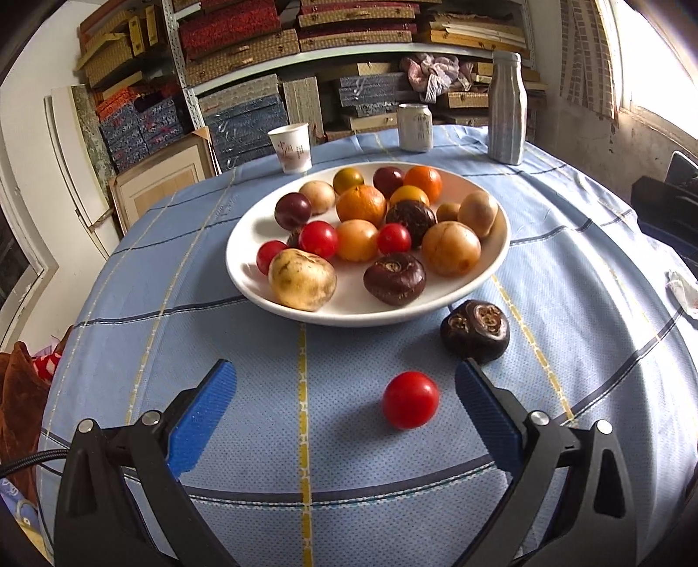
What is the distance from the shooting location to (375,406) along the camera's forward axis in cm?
14.4

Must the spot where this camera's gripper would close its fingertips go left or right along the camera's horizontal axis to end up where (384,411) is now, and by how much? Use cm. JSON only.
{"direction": "right", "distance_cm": 2.0}

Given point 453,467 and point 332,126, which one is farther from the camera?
point 332,126

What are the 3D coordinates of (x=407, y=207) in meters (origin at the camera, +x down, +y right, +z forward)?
(-0.066, 0.051, 0.209)

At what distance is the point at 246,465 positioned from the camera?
125 millimetres

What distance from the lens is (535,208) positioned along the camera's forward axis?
0.867 feet

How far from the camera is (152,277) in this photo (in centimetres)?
28.0

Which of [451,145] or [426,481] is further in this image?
[451,145]

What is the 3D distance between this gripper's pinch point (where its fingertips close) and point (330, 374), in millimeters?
40

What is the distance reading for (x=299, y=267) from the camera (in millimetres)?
163

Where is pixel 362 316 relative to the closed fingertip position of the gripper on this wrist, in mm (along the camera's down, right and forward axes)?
(-19, 9, 13)

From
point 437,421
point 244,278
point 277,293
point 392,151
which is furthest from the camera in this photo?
point 392,151

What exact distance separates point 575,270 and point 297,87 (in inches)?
51.24

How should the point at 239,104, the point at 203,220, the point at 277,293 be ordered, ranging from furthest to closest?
the point at 239,104 > the point at 203,220 > the point at 277,293

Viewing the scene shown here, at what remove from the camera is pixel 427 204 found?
23.2 cm

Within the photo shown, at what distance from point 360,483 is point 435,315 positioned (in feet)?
0.40

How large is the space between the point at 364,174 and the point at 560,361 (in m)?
0.30

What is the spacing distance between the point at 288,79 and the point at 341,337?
137.5 centimetres

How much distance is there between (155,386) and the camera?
6.66 inches

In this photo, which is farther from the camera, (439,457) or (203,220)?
(203,220)

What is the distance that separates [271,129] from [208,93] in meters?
0.39

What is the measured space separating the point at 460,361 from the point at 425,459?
6.5cm

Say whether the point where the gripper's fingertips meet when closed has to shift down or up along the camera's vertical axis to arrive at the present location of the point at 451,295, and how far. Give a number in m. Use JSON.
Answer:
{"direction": "up", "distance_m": 0.030}

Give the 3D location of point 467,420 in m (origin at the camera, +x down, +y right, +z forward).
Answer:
(0.074, 0.068, 0.126)

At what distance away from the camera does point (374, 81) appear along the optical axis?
1000 mm

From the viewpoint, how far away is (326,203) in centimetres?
28.4

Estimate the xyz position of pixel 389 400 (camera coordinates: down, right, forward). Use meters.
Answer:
(0.056, 0.022, 0.124)
